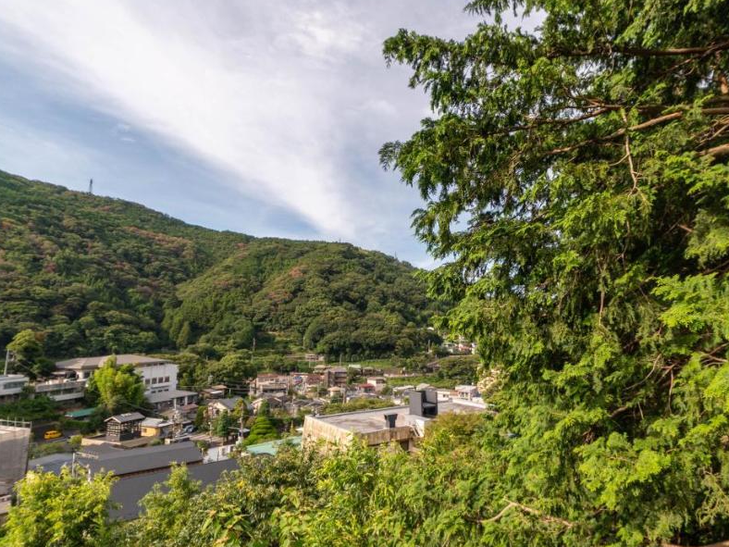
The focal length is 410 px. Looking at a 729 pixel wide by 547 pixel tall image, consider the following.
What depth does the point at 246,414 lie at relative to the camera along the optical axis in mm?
43783

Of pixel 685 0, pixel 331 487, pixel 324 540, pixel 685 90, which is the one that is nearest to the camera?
pixel 685 0

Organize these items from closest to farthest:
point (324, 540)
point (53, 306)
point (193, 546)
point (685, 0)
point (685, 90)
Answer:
point (685, 0), point (685, 90), point (324, 540), point (193, 546), point (53, 306)

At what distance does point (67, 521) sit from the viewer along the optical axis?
983 cm

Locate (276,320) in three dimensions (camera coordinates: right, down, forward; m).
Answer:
(-14.47, 8.79, 80.14)

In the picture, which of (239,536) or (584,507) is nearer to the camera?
(239,536)

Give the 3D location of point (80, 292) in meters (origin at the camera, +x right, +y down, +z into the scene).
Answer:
(-37.09, 2.75, 66.19)

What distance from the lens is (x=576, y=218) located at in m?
3.06

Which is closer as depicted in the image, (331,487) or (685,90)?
(685,90)

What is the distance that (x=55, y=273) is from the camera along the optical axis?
67415 mm

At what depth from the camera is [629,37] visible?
10.4 ft

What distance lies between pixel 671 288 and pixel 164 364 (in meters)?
61.1

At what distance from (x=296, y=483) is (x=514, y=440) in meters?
10.2

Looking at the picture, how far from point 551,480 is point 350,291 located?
78.5 m

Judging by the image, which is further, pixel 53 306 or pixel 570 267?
pixel 53 306

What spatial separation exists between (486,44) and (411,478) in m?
5.01

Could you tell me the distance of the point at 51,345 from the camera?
57.5m

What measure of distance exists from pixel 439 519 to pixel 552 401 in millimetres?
1843

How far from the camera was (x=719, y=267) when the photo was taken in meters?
2.78

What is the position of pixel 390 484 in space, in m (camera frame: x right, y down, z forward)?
(0.45, 2.99, 5.80)

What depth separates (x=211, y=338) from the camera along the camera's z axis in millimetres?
73580

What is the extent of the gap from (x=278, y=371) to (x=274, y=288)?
23841mm

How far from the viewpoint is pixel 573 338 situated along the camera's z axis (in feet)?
10.8
